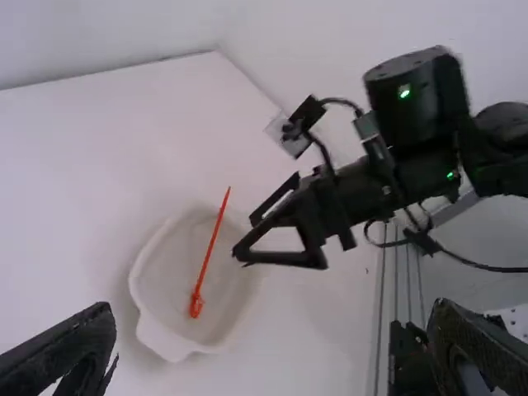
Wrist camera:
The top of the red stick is 0.03 meters above the work surface.
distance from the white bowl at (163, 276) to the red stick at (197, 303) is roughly 0.05 meters
